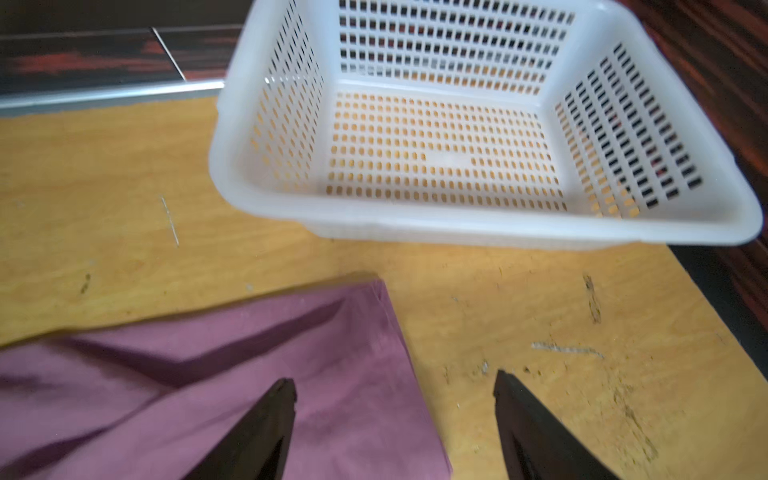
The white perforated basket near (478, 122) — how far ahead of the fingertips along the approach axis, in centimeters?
28.8 cm
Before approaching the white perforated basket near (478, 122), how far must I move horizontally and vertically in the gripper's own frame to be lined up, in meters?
0.109 m to the right; 0.060 m up
